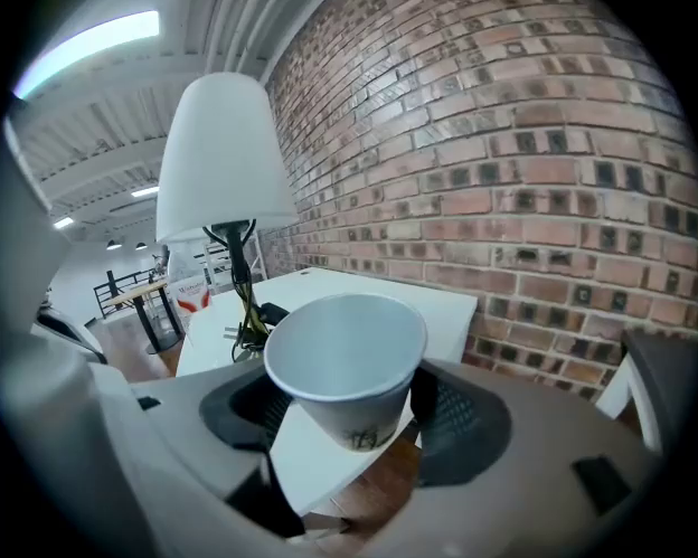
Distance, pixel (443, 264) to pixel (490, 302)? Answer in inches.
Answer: 5.9
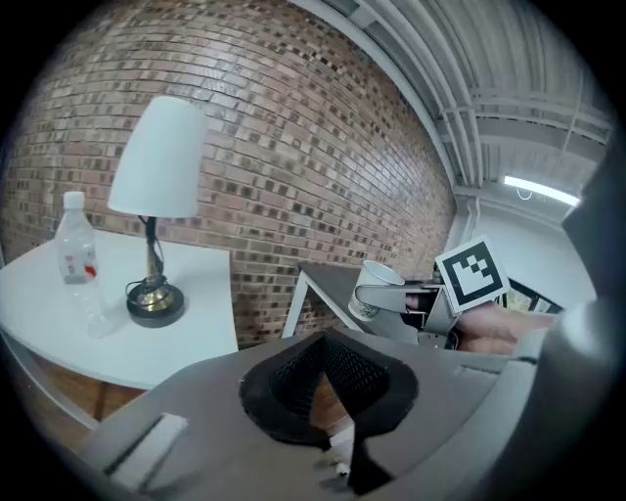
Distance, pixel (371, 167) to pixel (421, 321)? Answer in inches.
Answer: 40.0
